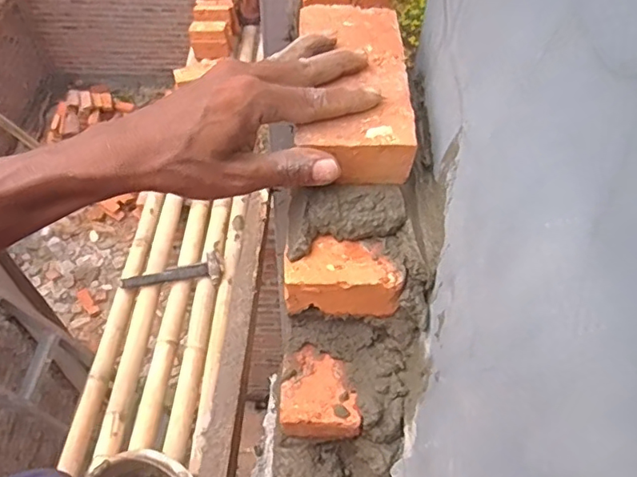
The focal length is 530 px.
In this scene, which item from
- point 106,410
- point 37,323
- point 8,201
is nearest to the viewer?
point 8,201

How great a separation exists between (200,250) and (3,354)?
4.043 feet

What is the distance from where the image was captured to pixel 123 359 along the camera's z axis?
5.054 ft

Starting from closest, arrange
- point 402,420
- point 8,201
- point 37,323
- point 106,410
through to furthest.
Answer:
point 8,201 → point 402,420 → point 106,410 → point 37,323

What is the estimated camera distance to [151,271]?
1678mm

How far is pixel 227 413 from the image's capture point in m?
0.554

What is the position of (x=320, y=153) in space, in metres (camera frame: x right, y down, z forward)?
(0.001, -0.054, 0.337)

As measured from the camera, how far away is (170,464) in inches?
46.45

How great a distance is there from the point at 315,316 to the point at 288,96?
15.4 centimetres

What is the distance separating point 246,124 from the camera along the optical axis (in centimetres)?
31.9

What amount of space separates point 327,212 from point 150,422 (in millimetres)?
1290

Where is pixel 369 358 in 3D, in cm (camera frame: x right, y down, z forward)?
(3.6, 8.5, 38.1)

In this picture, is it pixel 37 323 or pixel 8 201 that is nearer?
pixel 8 201

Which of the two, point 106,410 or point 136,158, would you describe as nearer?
point 136,158

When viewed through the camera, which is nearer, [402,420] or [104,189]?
[104,189]

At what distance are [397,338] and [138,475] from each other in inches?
42.64

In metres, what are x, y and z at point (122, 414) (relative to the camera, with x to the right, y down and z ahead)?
(-0.521, 0.468, 1.423)

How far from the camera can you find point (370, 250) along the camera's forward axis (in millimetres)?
360

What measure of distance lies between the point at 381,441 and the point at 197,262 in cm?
139.0

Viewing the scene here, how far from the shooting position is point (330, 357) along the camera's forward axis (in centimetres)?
38.4

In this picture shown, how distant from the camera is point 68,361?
2325 millimetres

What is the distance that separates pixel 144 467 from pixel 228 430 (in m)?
0.811

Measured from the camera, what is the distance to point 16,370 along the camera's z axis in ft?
7.862
